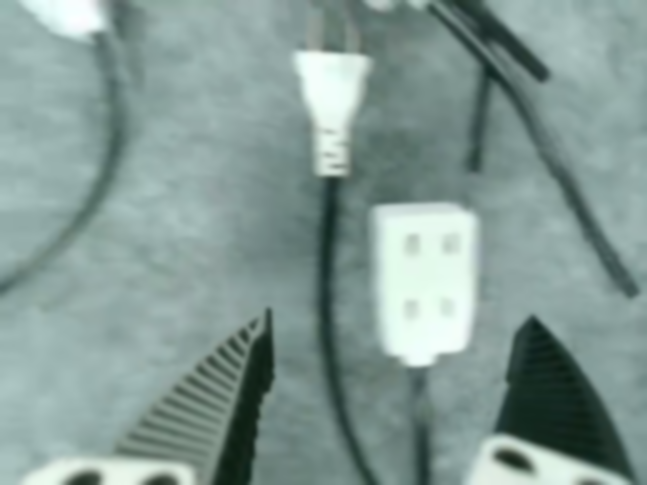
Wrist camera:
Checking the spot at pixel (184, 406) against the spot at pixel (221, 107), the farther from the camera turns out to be the spot at pixel (221, 107).
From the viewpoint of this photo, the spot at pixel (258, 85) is 0.142 m away.
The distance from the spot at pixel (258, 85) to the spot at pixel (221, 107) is 0.013 m.
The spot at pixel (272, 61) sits 0.140 m from the camera.
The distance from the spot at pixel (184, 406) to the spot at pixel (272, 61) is 0.101 m.
